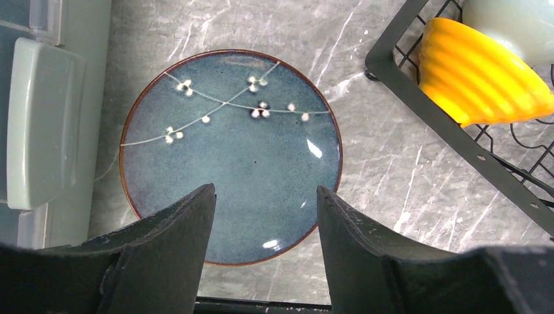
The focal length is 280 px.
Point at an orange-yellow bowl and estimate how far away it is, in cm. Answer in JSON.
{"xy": [479, 83], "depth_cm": 21.2}
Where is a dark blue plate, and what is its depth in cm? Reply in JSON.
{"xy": [231, 127], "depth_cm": 28.2}
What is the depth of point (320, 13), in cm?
28.3
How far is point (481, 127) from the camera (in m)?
0.338
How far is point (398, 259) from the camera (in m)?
0.053
